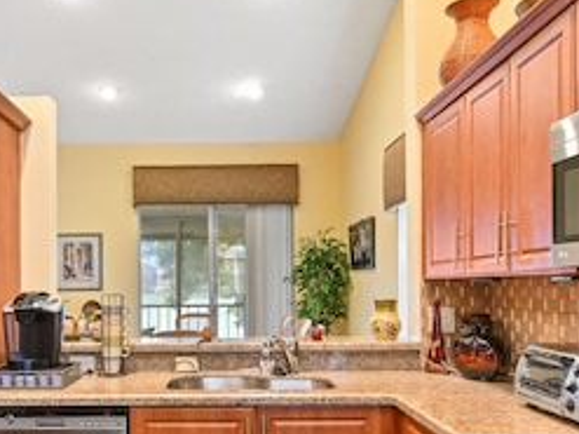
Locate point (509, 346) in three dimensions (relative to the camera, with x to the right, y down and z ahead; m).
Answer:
(0.94, 0.58, 3.02)

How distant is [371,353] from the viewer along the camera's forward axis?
319cm

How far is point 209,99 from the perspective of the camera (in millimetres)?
6465

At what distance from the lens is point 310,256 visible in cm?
659

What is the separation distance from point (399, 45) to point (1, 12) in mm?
2907

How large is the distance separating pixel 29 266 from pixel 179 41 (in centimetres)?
276

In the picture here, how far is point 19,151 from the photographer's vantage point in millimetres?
3346

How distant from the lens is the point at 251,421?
2.48 m

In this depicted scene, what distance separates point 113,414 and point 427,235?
1601mm

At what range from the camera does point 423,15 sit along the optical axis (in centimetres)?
343

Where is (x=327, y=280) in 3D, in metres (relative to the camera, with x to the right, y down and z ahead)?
(0.33, 0.63, 6.51)

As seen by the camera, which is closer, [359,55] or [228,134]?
[359,55]

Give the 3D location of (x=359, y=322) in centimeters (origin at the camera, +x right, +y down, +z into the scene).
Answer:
(62, 100, 628)

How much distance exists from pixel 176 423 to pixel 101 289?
4.80 metres

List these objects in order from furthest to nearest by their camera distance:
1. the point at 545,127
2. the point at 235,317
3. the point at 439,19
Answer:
the point at 235,317 > the point at 439,19 > the point at 545,127

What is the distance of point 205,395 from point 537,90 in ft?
4.97

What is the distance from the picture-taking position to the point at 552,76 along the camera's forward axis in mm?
2177

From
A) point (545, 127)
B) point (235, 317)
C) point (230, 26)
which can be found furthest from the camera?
point (235, 317)

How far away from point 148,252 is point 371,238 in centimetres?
247

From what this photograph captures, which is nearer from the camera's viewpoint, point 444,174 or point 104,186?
point 444,174

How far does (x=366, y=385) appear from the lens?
2.77 metres

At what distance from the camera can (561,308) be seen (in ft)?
8.70

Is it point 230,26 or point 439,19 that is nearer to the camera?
point 439,19
